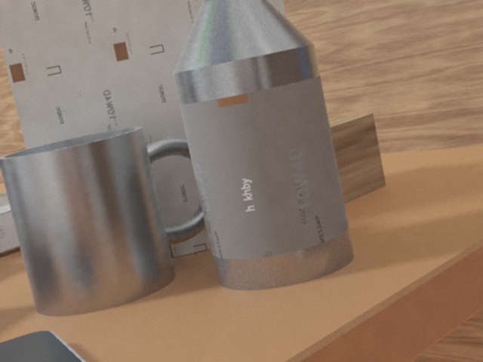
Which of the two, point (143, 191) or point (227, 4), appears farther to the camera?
point (143, 191)

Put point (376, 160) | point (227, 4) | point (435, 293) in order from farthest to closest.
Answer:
1. point (376, 160)
2. point (227, 4)
3. point (435, 293)

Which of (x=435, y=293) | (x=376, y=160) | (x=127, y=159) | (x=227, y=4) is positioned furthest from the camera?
(x=376, y=160)

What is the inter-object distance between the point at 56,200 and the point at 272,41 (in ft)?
0.406

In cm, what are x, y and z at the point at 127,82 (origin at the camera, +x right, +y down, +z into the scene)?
(-6.3, -5.4, 45.0)

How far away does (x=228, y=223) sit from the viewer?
1.208 ft

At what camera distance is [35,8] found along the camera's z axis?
17.32 inches

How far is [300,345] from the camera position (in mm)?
289

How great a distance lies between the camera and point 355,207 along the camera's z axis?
50.1cm

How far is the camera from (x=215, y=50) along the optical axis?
0.356 metres

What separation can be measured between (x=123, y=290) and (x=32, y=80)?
0.437 feet

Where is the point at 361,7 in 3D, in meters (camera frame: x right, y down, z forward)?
(0.131, -0.189, 0.893)

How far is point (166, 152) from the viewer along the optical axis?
0.427 m

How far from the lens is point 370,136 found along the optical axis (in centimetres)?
54.2

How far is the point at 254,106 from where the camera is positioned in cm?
35.3

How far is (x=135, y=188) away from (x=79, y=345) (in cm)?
8.6

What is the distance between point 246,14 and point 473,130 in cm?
53.2

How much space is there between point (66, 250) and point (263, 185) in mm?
101

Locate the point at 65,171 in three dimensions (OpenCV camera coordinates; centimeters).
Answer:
(-8.2, -0.4, 37.8)

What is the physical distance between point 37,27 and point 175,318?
18.7 cm

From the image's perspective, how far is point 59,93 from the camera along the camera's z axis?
0.447 m

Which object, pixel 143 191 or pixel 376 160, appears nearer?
pixel 143 191
